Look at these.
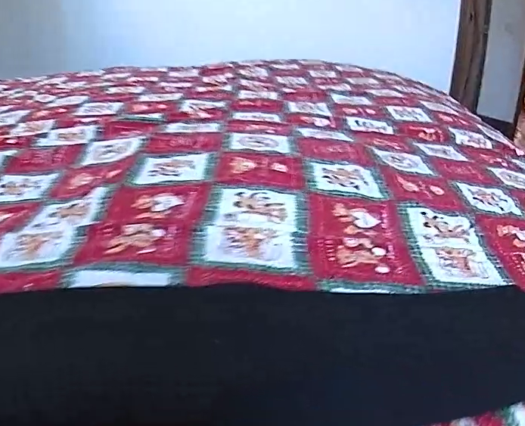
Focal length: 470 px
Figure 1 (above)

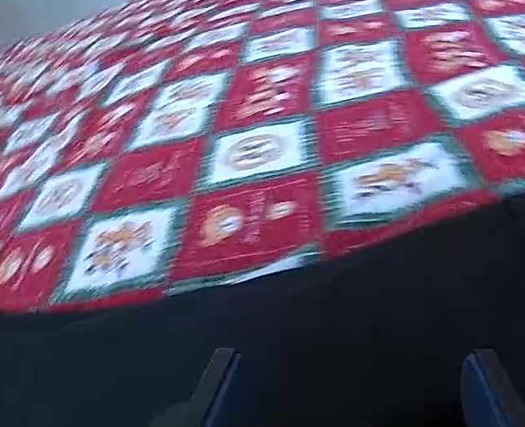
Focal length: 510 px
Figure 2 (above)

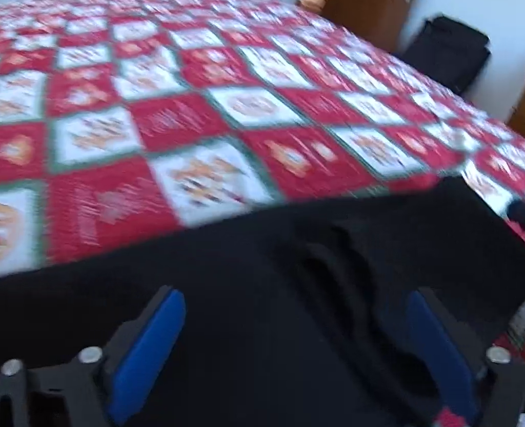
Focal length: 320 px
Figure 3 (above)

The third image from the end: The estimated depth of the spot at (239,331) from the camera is 28.0 centimetres.
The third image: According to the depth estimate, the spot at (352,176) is 26.6 centimetres from the camera.
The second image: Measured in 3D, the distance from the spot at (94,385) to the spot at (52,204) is 26.7 centimetres.
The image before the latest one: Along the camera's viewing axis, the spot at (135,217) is 37.5 centimetres out.
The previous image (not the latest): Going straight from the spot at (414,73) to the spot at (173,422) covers 42.4 centimetres.
